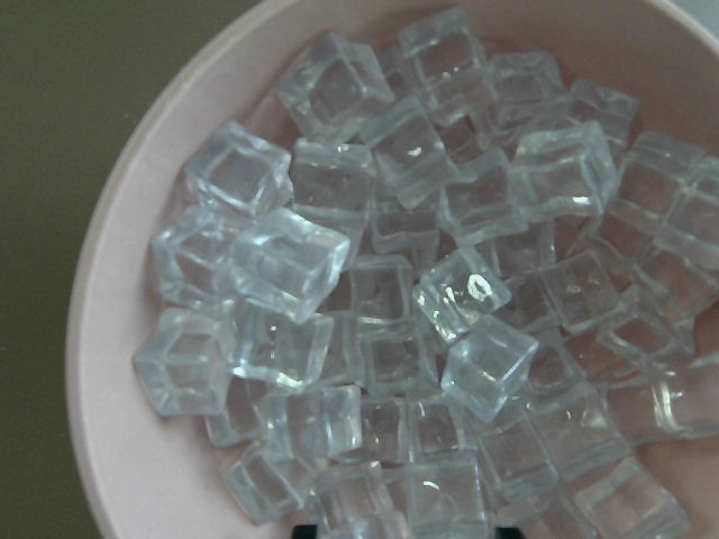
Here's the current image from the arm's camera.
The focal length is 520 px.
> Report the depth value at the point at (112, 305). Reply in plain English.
I'd estimate 12.8 centimetres.
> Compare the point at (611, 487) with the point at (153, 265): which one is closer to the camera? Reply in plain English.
Closer: the point at (153, 265)
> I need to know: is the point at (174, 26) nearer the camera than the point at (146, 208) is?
no
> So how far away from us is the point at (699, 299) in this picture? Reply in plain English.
Somewhere near 16.7 centimetres.
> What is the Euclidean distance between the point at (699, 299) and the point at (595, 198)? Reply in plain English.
That's roughly 5.1 centimetres.
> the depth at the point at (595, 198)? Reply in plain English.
Roughly 15.5 centimetres.
